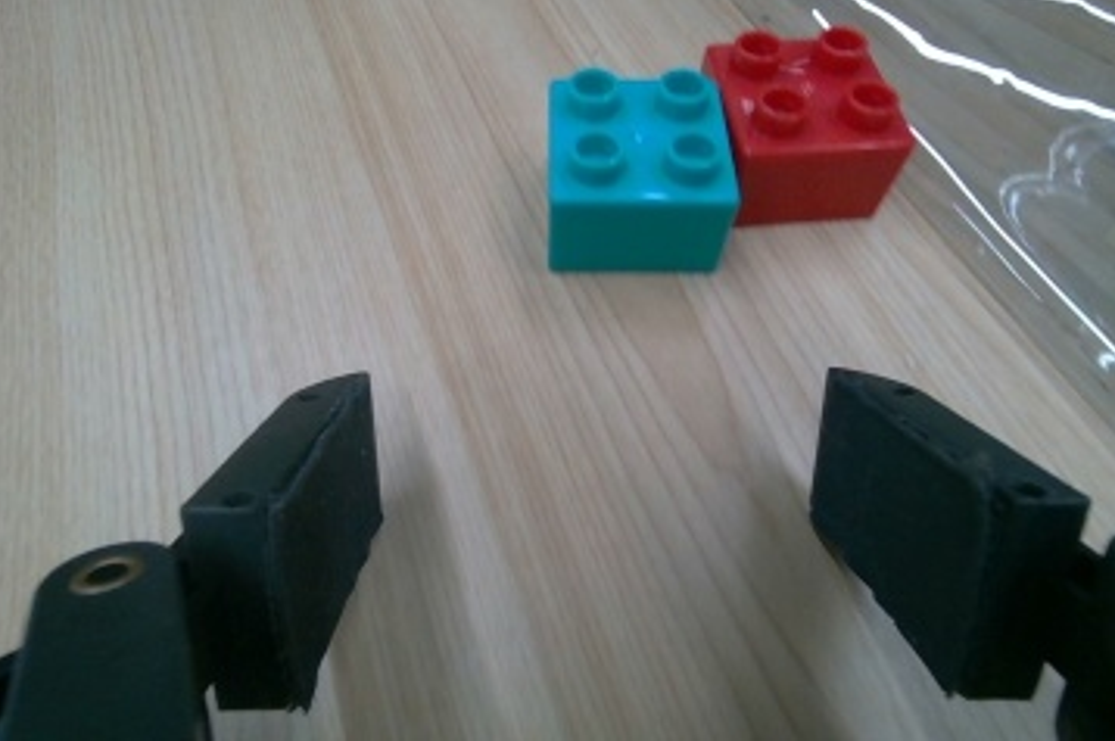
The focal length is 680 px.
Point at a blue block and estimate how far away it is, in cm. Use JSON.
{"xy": [640, 166], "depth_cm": 11.4}
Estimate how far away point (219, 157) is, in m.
0.143
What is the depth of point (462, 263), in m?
0.128
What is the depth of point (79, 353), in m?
0.119
